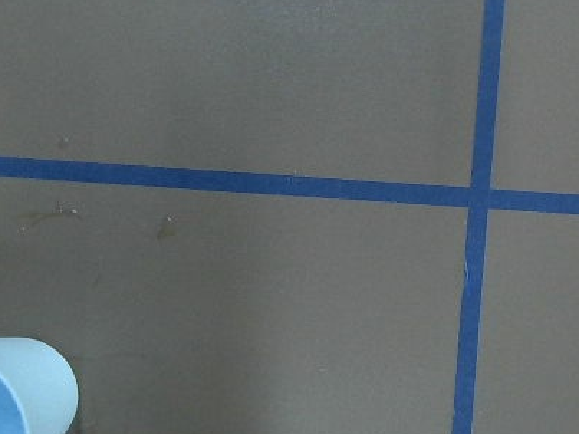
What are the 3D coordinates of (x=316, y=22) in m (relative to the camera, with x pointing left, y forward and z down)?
(-0.014, 0.330, -0.095)

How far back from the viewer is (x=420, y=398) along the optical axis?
32.4cm

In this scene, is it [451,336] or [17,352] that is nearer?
[17,352]

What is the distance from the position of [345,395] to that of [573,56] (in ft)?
0.66

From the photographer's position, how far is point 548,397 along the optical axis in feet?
1.06

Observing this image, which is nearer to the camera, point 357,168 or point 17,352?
point 17,352

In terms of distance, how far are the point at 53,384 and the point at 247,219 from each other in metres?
0.12

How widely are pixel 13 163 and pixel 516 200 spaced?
248 mm

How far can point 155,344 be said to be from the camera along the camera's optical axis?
328 mm

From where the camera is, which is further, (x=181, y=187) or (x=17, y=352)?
(x=181, y=187)

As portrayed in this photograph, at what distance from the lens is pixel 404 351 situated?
12.78 inches

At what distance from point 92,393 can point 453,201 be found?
7.97 inches

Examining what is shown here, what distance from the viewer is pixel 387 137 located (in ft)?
1.07

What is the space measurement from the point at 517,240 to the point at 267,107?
5.52 inches

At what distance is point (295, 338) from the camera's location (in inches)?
12.85

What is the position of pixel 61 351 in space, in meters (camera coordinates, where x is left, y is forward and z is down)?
(0.113, 0.330, 0.067)

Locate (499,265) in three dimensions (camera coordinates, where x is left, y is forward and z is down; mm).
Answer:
(-104, 325, 24)

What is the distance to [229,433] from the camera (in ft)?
1.07

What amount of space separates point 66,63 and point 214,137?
0.264 feet

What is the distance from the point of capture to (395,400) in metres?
0.32

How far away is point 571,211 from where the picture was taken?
1.065 ft
